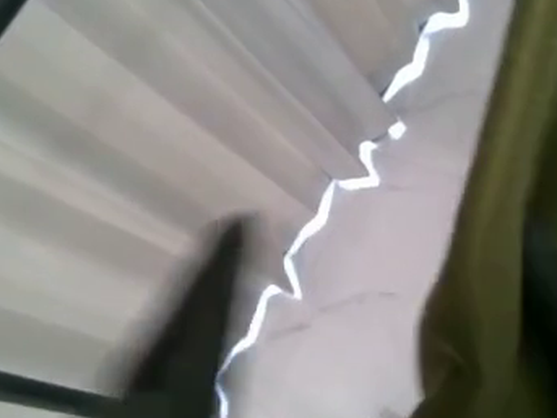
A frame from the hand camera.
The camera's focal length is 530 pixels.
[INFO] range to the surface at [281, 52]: 1.3 m
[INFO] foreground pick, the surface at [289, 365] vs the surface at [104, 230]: The surface at [104, 230]
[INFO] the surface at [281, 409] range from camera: 1.4 m
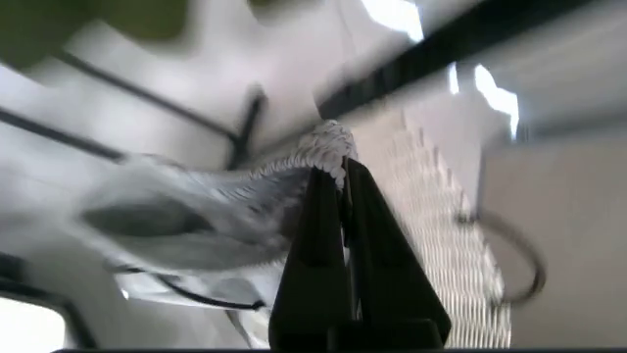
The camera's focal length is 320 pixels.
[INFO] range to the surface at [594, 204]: 0.9 m
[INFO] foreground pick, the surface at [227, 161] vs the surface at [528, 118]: The surface at [227, 161]
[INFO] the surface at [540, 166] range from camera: 1.0 m
